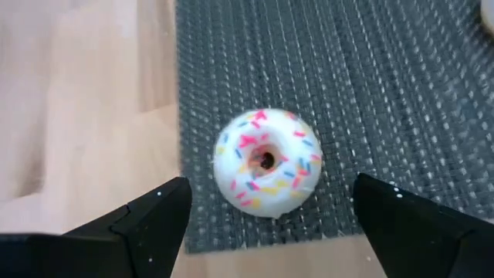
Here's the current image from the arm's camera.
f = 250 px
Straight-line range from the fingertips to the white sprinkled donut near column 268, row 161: 0.9 cm.
